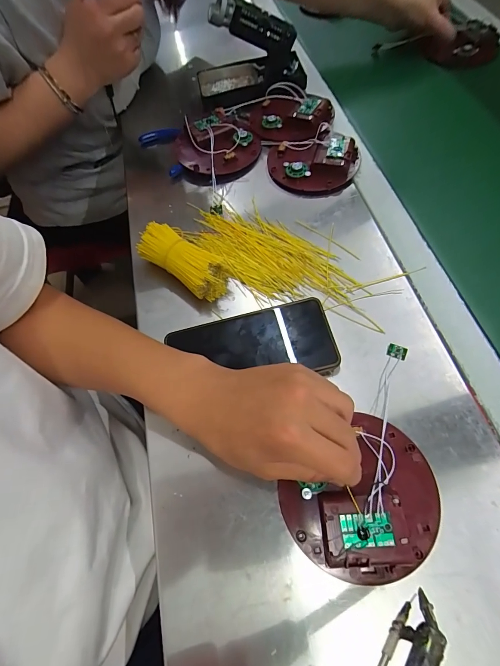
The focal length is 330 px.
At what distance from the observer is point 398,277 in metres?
0.35

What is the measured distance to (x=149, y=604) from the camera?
318 millimetres

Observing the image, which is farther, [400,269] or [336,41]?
[336,41]

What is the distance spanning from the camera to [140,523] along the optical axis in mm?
331

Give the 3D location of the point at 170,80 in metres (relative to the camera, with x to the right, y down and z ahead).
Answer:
(-0.146, -0.465, 0.605)

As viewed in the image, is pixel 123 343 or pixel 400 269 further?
pixel 400 269

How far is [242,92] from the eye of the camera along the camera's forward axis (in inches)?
19.16

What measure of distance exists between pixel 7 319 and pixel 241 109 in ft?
1.47

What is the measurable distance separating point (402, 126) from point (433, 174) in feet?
0.50

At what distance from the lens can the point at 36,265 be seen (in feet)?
0.89

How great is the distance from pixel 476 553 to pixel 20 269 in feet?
1.37

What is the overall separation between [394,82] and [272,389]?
65.6cm

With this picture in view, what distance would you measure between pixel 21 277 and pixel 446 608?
402mm

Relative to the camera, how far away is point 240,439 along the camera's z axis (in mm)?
218

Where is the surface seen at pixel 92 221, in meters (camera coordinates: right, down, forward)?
(-0.329, -0.233, 0.685)

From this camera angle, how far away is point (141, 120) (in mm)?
583

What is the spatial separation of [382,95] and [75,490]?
0.77 meters

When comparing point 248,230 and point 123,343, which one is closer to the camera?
point 123,343

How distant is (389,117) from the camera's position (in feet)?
2.14

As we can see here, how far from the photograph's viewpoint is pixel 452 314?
32.5 centimetres

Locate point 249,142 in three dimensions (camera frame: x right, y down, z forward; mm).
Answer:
(0, -271, 464)

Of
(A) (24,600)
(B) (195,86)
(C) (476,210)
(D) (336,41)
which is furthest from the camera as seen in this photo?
(C) (476,210)

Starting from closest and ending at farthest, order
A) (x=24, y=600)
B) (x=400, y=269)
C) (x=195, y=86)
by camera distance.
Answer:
1. (x=24, y=600)
2. (x=400, y=269)
3. (x=195, y=86)
